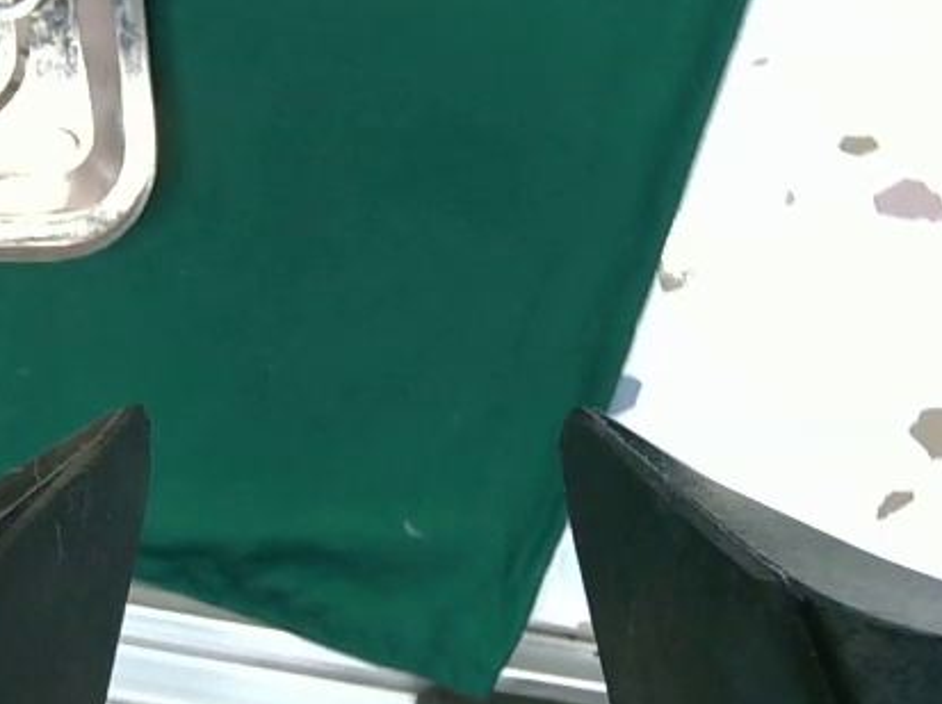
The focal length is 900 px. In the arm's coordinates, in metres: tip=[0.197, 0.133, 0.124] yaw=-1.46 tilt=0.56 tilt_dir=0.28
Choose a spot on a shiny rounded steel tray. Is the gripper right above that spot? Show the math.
Shiny rounded steel tray: pixel (128, 105)
Going straight down, the gripper lands at: (399, 262)
Error right in the picture: about -0.073 m
Error up in the picture: about 0.043 m
Picture right, in the arm's axes = (cos(yaw), sin(yaw)) = (cos(-1.46), sin(-1.46)) = (0.111, -0.994)
Picture up, in the arm's axes = (-sin(yaw), cos(yaw)) = (0.994, 0.111)
Move = error right * picture right + error up * picture up = -0.073 * (0.111, -0.994) + 0.043 * (0.994, 0.111) = (0.035, 0.077) m
New position = tip + move = (0.197, 0.133) + (0.035, 0.077) = (0.232, 0.210) m
Distance to move = sqrt(0.035^2 + 0.077^2) = 0.085 m
Lined up (within 0.02 m)? 0.085 >= 0.02, so no
